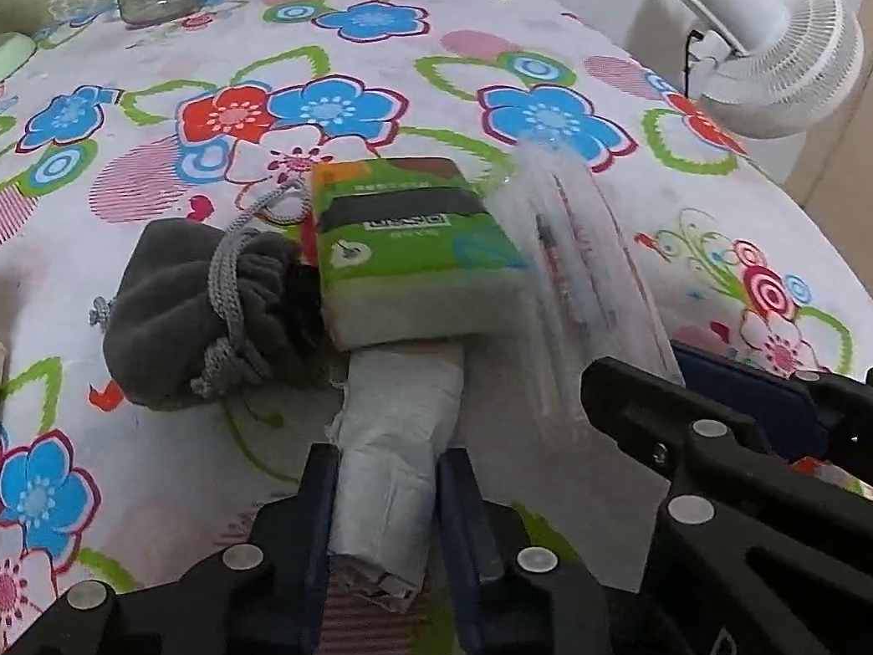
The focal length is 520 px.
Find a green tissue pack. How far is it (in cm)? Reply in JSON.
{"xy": [421, 254], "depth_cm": 12.9}
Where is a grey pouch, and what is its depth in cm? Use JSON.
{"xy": [203, 313], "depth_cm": 12.2}
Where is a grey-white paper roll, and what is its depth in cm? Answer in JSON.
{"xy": [391, 455], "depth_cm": 11.2}
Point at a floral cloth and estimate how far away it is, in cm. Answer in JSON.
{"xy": [546, 120], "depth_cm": 23.7}
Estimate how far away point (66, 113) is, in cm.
26.2
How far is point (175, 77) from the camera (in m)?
0.277
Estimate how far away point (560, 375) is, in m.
0.133
